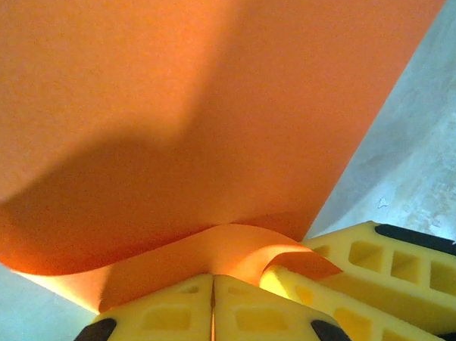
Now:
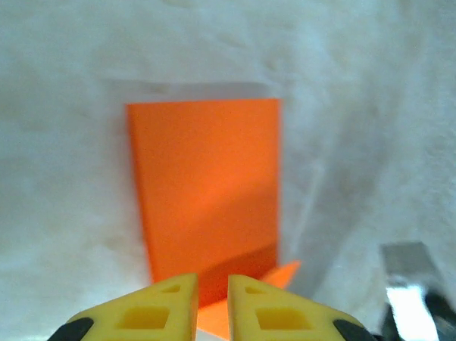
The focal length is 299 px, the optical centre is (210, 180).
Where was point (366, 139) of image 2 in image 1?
out of view
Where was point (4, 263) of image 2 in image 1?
out of view
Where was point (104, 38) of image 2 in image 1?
out of view
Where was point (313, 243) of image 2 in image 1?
[375, 154]
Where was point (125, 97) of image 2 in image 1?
out of view
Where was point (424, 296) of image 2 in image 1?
out of view
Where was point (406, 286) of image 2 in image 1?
out of view
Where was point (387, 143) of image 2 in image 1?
out of view
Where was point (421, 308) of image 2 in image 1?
out of view
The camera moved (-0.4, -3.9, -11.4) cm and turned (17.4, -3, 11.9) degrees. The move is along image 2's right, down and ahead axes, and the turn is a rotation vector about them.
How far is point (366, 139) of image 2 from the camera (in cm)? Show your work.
In image 1: out of view, so can't triangulate
Estimated depth ≈ 28.1 cm
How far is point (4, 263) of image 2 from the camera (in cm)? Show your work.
In image 1: out of view, so can't triangulate
Estimated depth ≈ 11.4 cm
